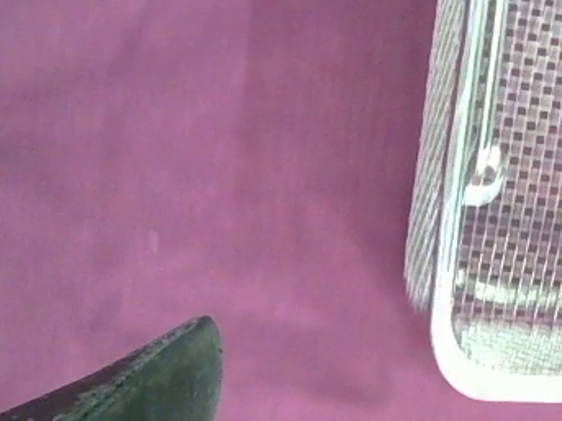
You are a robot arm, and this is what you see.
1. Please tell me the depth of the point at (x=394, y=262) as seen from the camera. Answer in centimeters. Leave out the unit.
28.6
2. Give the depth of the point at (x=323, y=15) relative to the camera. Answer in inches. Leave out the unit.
10.7
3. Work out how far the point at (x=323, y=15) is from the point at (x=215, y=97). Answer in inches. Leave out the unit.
2.0
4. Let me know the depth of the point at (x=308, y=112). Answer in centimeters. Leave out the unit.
27.5
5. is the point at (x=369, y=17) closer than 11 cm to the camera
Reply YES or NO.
NO
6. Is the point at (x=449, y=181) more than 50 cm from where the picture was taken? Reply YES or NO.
NO
